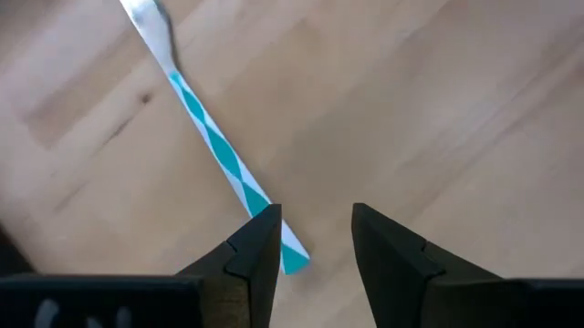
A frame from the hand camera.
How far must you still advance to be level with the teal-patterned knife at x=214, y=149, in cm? The teal-patterned knife at x=214, y=149 is 5.2 cm ahead.
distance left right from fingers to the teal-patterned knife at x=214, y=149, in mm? Probably 52 mm to the left.
